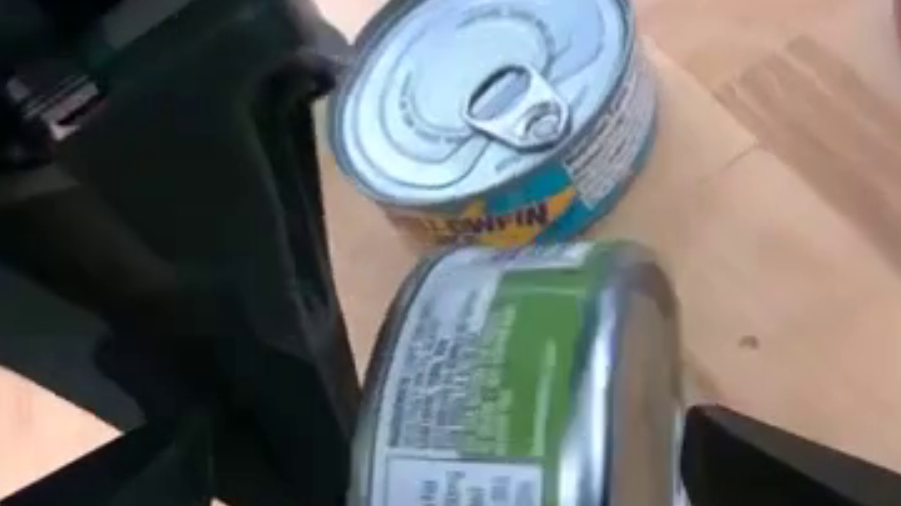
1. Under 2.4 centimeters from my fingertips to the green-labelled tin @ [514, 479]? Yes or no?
yes
